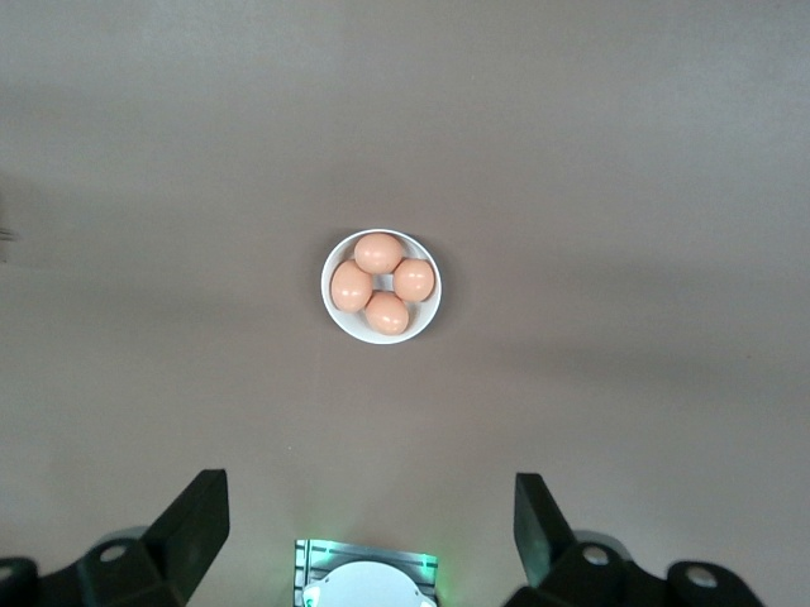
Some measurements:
Up or down relative to the camera picture to get the arm pointing at the egg at <352, 287>? Answer: Up.
How far is it, along the gripper's heading, from the fingertips to the white bowl at <352, 323>? Answer: Approx. 34.1 cm.
Could you tell me the side and height adjustment to line the gripper up with the white bowl at <352, 323>? Answer: Left by 4.3 cm; up by 0.2 cm.
From the tips of the fingers, how far forward along the approach axis is the egg at <352, 287>? Answer: Approx. 32.2 cm.
Which way must you shift to be aligned with the egg at <352, 287>: left or right? Answer: Left.
